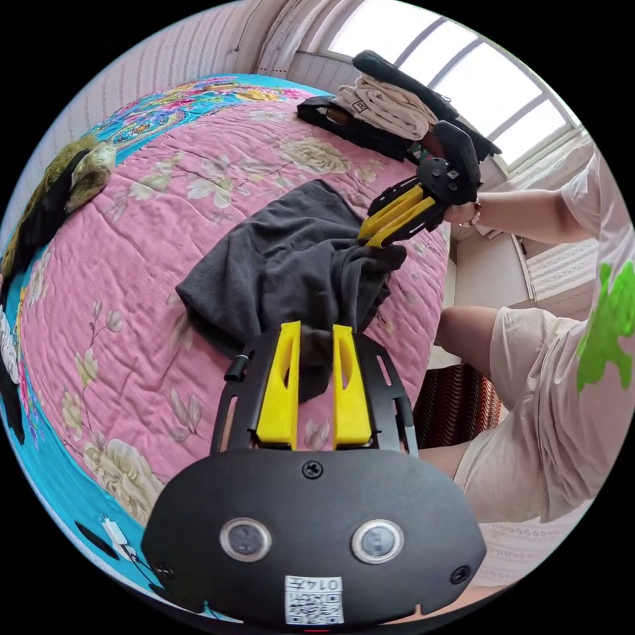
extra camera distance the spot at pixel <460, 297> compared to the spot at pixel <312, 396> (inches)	42
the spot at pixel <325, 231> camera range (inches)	10
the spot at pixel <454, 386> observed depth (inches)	19
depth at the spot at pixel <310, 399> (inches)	8
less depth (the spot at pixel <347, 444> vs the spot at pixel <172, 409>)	spot at pixel <347, 444>
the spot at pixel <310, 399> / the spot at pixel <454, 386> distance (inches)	20
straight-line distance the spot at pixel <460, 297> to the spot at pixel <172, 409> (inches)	69
